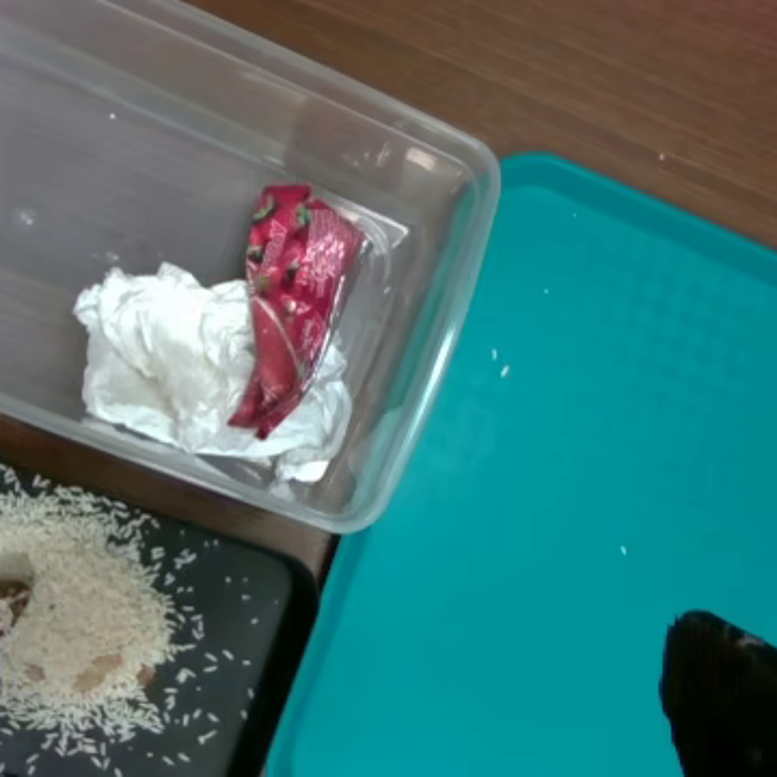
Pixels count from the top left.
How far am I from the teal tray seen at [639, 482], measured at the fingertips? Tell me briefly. 37.3 centimeters away.
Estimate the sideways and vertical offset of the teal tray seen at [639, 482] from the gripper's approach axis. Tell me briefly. Move 18.4 centimeters right and 16.2 centimeters down.
